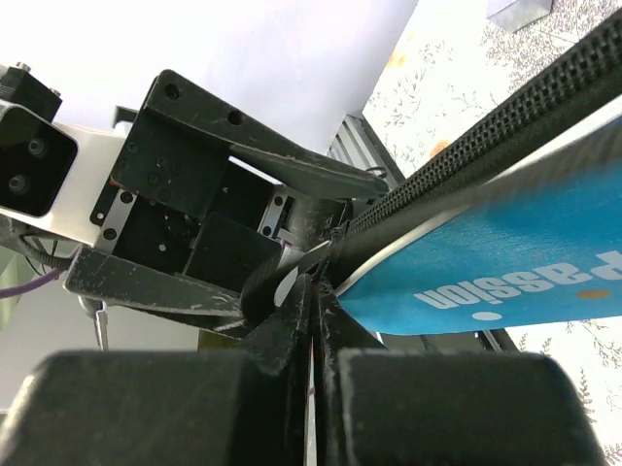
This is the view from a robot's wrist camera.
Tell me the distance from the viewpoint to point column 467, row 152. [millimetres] It's about 100 millimeters away.
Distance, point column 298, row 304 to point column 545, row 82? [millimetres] ~82 millimeters
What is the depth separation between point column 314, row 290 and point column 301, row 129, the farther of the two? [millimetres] 615 millimeters farther.
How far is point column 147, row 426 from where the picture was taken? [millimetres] Somewhere near 30 millimeters.
